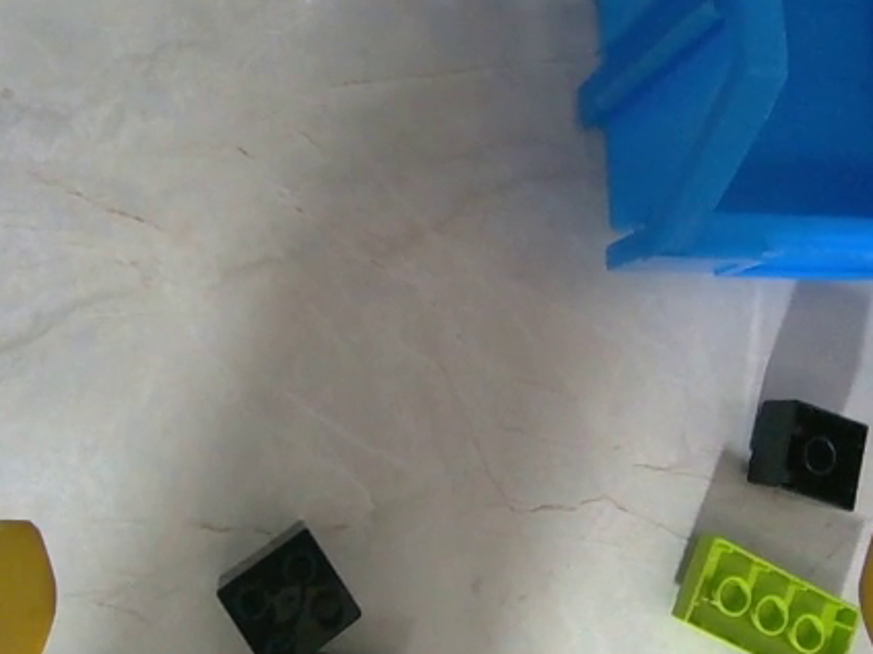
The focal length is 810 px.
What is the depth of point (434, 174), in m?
0.292
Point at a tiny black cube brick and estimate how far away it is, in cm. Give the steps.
Position in the image: (287, 601)
Endpoints: (256, 553), (318, 648)
Apparent size = √((318 − 256)² + (648 − 553)²) = 113 px
Physical size ≈ 3.4 cm
Depth = focal length × physical size ÷ apparent size = 810 × 3.4 ÷ 113 = 24.4 cm
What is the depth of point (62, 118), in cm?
26.5
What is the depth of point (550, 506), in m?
0.281
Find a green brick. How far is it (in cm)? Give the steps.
Position in the image: (737, 597)
Endpoints: (686, 571), (849, 651)
Apparent size = √((849 − 686)² + (651 − 571)²) = 182 px
Physical size ≈ 6.6 cm
Depth = focal length × physical size ÷ apparent size = 810 × 6.6 ÷ 182 = 29.4 cm
